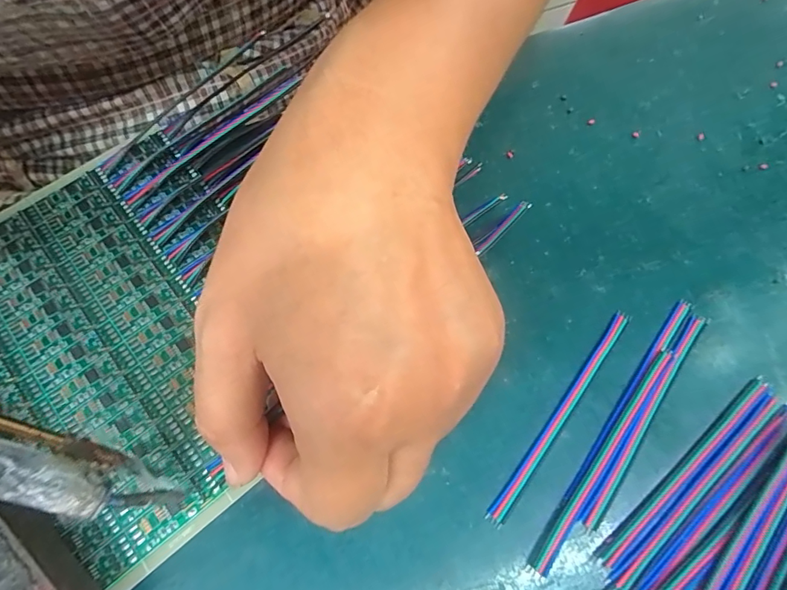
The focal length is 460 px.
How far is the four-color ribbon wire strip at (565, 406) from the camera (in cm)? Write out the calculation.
Edges: (625, 315), (491, 521)
Real size: about 9.3 cm
Size in the image = sqrt((625 - 491)^2 + (521 - 315)^2) = 246 px
Depth = focal length * real size / size in the image = 460 * 9.3 / 246 = 17.4 cm
